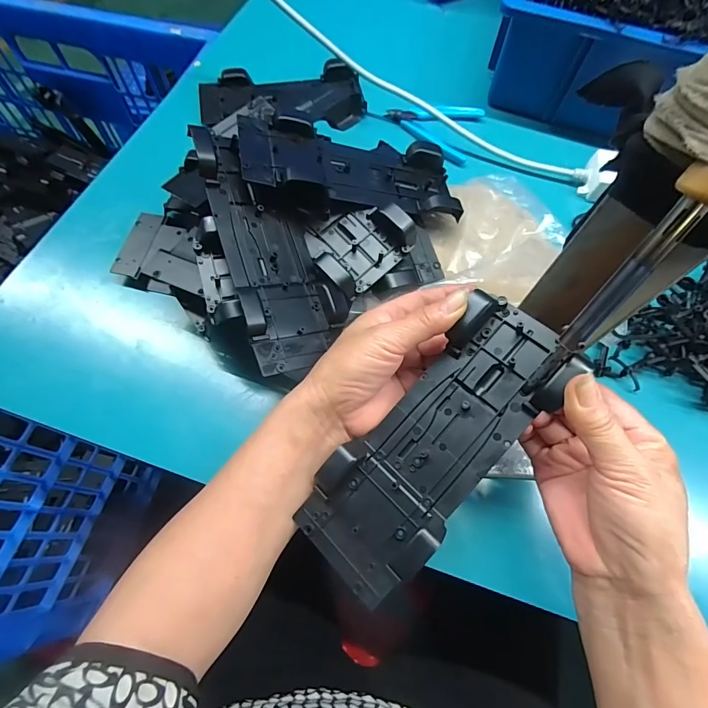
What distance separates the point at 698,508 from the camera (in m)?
0.31

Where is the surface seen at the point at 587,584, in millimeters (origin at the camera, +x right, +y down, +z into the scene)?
(131, 129, 220)

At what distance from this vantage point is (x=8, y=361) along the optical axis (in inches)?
12.74

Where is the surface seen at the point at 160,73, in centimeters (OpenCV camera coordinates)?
(-30.1, -43.6, 60.9)

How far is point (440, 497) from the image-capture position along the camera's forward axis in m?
0.24

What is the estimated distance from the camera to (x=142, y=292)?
1.199ft

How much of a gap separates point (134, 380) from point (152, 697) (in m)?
0.22

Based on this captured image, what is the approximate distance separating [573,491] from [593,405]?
6.7 centimetres

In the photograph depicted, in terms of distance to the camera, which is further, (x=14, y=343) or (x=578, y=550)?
(x=14, y=343)

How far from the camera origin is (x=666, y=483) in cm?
20.0

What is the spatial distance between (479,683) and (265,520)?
1.311 ft

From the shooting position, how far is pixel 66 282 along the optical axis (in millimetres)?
358

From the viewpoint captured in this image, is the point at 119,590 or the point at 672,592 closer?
the point at 672,592

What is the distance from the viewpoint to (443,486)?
0.780ft

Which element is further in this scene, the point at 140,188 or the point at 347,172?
the point at 140,188

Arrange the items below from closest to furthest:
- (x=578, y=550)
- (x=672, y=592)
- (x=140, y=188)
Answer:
(x=672, y=592), (x=578, y=550), (x=140, y=188)

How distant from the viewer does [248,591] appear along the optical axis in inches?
9.38

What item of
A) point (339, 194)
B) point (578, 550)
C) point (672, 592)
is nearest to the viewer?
point (672, 592)

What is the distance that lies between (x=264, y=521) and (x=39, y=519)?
510 millimetres

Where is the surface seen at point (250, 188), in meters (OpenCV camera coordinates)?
(-0.081, -0.130, 0.307)

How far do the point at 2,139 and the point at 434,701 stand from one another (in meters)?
1.21

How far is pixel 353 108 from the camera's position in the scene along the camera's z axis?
0.38 metres

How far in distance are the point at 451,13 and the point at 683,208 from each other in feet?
1.97
